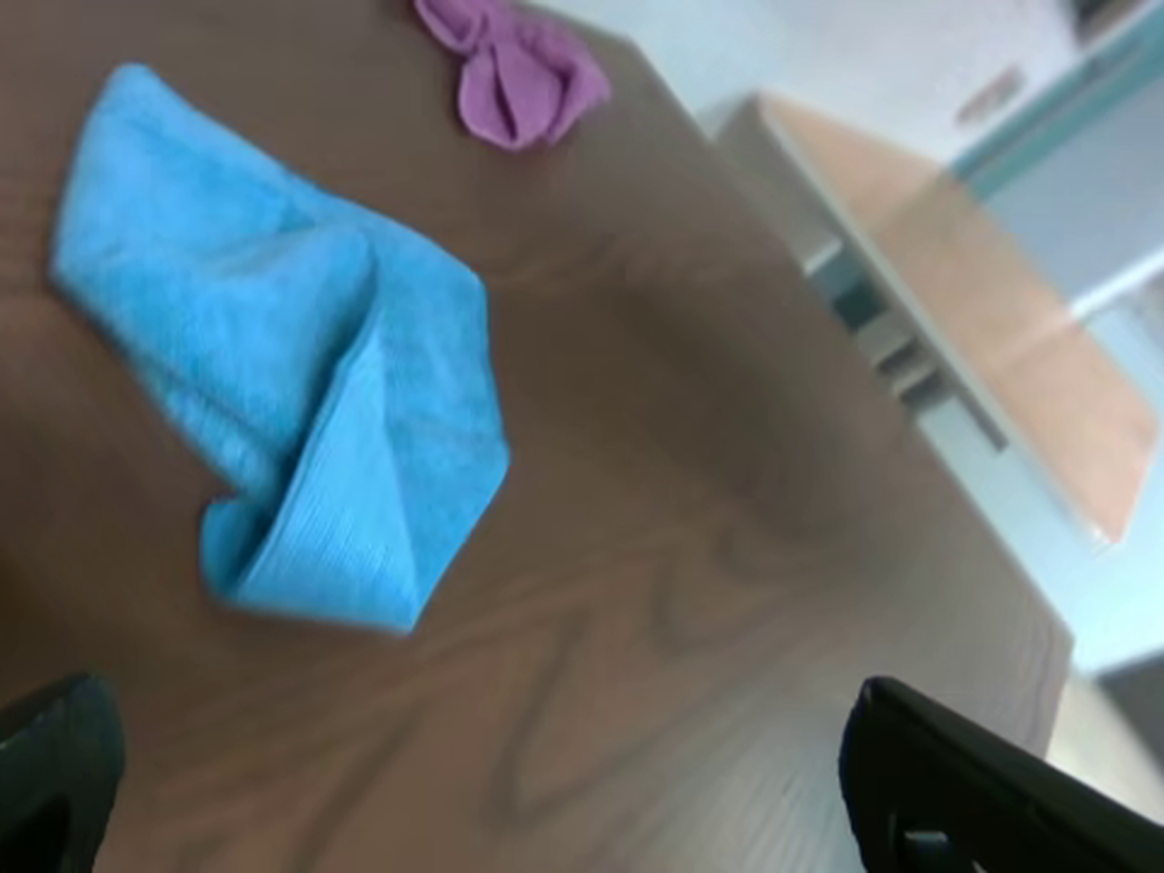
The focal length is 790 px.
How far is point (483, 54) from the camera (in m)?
0.572
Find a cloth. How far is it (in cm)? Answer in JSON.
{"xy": [294, 318], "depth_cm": 30.5}
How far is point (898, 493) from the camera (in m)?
0.678
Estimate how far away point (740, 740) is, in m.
0.387
